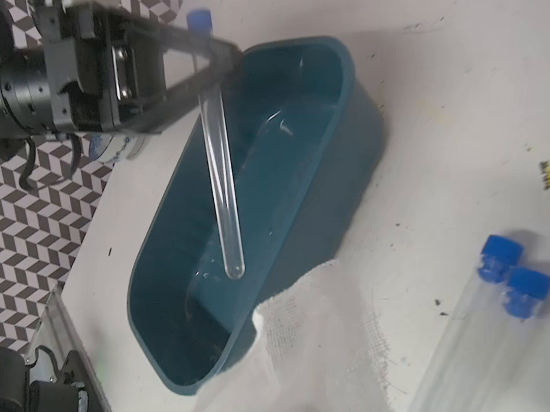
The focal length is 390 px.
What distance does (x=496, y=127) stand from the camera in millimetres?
249

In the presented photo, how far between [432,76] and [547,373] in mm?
176

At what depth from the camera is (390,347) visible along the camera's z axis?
0.773 feet

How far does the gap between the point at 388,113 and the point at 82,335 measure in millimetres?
454

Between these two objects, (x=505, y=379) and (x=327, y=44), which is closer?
(x=505, y=379)

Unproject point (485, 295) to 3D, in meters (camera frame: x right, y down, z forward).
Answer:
(0.101, 0.042, 0.218)

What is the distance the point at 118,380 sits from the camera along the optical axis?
404 millimetres

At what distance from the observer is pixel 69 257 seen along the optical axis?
652 millimetres

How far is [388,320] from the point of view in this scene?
0.794 feet

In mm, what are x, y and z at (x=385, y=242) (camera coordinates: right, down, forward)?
(65, 22, 263)

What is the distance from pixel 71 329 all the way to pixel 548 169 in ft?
1.834

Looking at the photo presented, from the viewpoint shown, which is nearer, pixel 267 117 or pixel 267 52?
pixel 267 52

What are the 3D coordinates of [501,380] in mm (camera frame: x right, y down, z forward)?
(100, 75, 201)

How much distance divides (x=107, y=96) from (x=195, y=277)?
0.192 m

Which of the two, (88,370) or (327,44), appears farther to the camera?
(88,370)

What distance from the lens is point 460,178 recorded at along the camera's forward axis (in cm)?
25.1

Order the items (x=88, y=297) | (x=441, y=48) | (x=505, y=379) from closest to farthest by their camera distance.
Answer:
(x=505, y=379) < (x=441, y=48) < (x=88, y=297)

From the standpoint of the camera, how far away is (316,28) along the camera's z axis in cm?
39.4

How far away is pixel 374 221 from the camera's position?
27.3cm

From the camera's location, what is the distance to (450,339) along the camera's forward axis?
0.220m

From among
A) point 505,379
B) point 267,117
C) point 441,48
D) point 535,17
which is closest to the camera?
point 505,379

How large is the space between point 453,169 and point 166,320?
23.9 cm

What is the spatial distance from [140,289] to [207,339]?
71 millimetres
